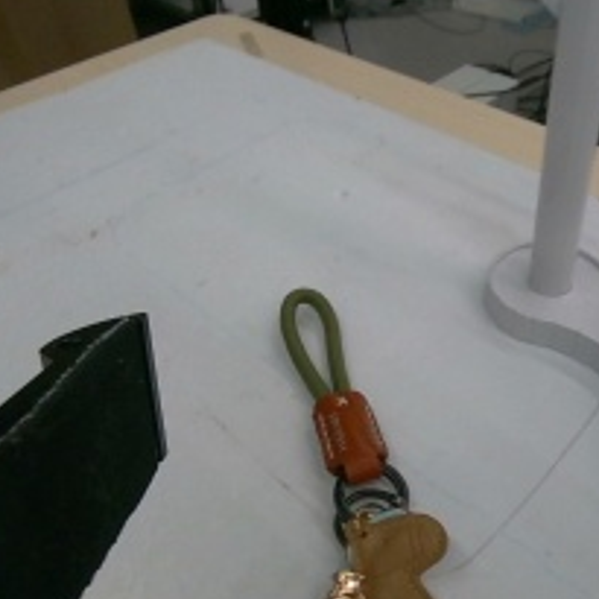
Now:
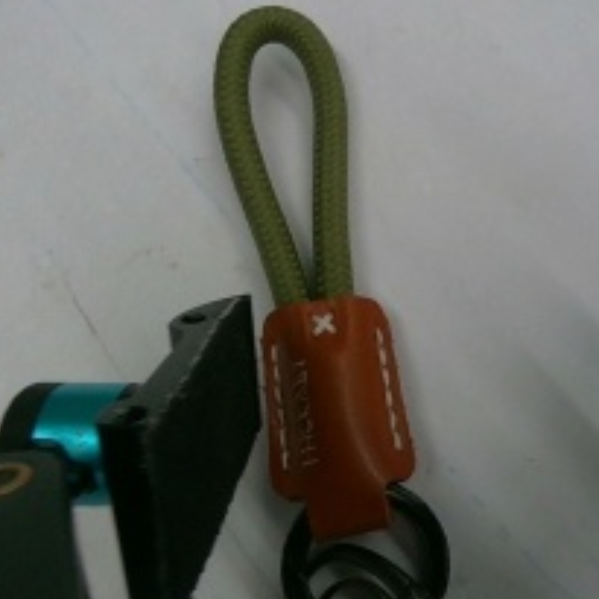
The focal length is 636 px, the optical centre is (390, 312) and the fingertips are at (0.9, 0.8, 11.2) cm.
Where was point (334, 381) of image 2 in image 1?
[350, 421]
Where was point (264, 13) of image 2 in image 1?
[300, 290]
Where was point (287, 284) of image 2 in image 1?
[322, 391]
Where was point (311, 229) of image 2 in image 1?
[328, 372]
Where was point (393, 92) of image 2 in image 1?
[357, 320]
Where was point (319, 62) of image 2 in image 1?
[324, 308]
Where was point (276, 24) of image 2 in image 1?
[305, 294]
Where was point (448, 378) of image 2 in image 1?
[398, 426]
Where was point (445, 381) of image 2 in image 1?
[397, 427]
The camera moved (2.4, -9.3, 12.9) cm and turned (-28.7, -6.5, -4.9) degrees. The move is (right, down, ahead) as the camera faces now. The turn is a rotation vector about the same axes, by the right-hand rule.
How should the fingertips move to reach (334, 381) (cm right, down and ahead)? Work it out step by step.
Same point in image 1: (350, 421)
Lens distortion: small
With the camera's turn undone = (350, 421) rotated by (28.7, 6.5, 4.9) degrees = (428, 93)
Shift in y = 93 - 381 = -288 px
Pixels from centre = 93 - 312 = -219 px
Depth = (focal length * move down - pixels from centre * move ahead) / shift = (636 * (-9.3) - (-219) * 12.9) / (-288) = (-5914.8 - (-2825.1)) / (-288) = -3089.7 / (-288) = 10.7 cm
Right of the camera = (x - centre x) * depth / focal length = (334 - 390) * 10.7 / 636 = -0.9 cm
Down from the camera = (y - centre y) * depth / focal length = (381 - 312) * 10.7 / 636 = 1.2 cm
From the fingertips = (right, down, depth) - fingertips = (-0.9, 1.2, 10.7) - (0.9, 0.8, 11.2) = (-1.8, 0.4, -0.5) cm
Between the fingers? yes
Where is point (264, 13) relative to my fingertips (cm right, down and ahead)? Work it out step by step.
Same point in image 1: (300, 290)
Lens distortion: small
With the camera's turn undone = (300, 290) rotated by (28.7, 6.5, 4.9) degrees = (383, -69)
Shift in x = 383 - 264 = 119 px
Pixels from centre = 383 - 390 = -7 px
Depth = (focal length * move right - pixels from centre * move ahead) / shift = (636 * 2.4 - (-7) * 12.9) / 119 = (1526.4 - (-90.3)) / 119 = 1616.7 / 119 = 13.6 cm
Right of the camera = (x - centre x) * depth / focal length = (264 - 390) * 13.6 / 636 = -2.7 cm
Down from the camera = (y - centre y) * depth / focal length = (13 - 312) * 13.6 / 636 = -6.4 cm
From the fingertips = (right, down, depth) - fingertips = (-2.7, -6.4, 13.6) - (0.9, 0.8, 11.2) = (-3.6, -7.2, 2.4) cm
Between the fingers? no
